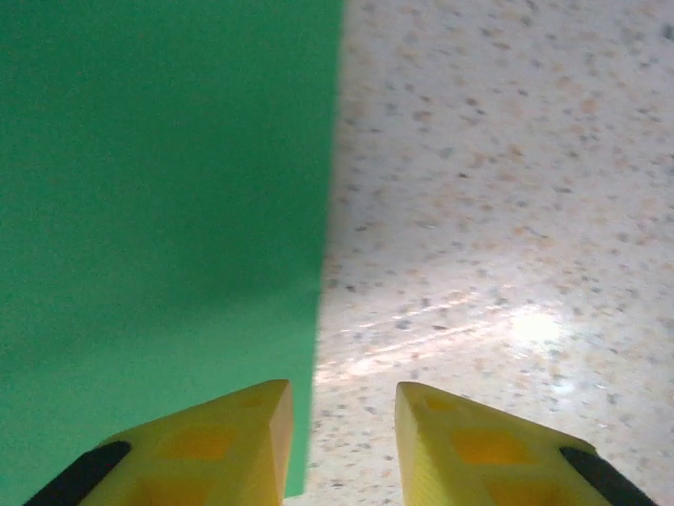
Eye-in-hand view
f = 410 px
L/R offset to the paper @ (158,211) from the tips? 5.4 centimeters left
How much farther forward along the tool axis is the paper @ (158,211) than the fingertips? roughly 4.3 centimeters
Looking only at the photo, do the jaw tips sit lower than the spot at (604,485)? no
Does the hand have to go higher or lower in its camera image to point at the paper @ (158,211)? up
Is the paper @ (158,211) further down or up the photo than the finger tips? up
